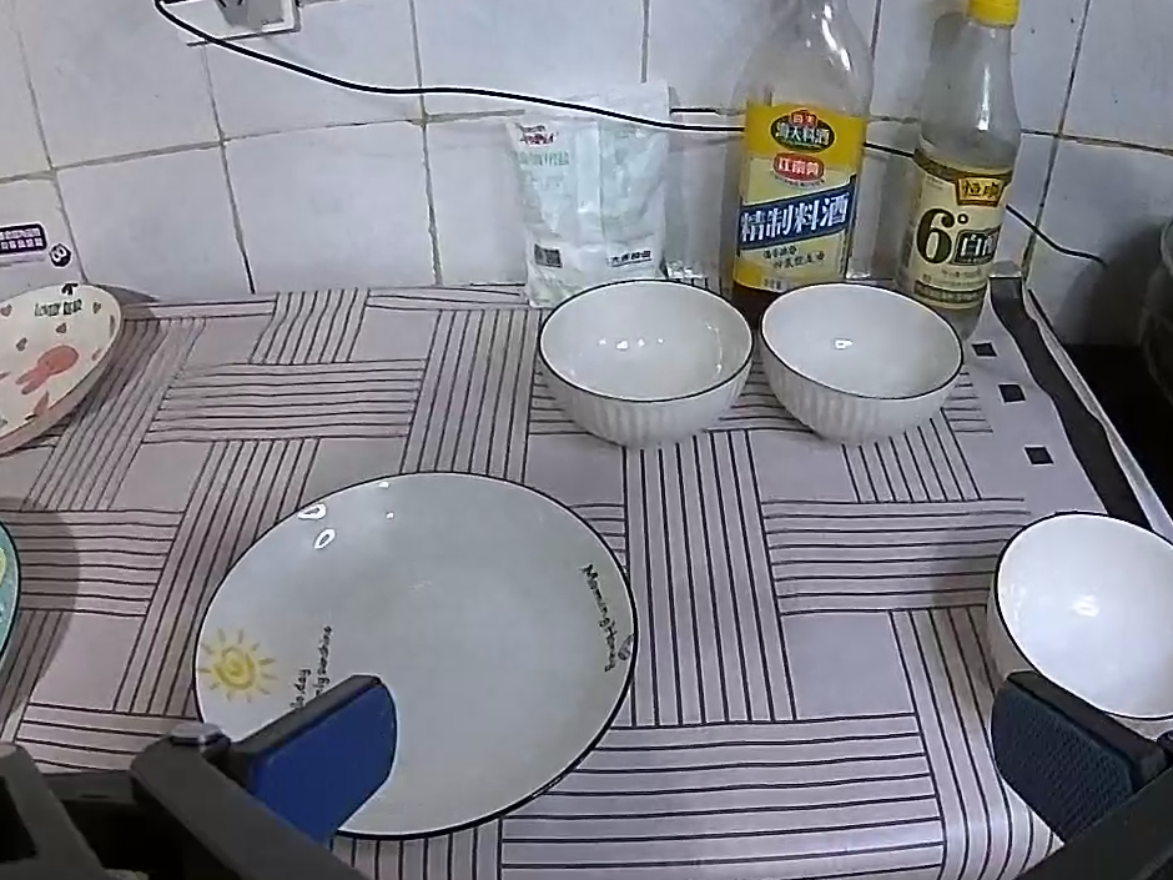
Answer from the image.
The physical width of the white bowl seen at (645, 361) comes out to 11.7 cm.
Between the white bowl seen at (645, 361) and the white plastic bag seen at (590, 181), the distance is 12.7 cm.
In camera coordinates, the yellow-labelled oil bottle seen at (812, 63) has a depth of 51.0 cm.
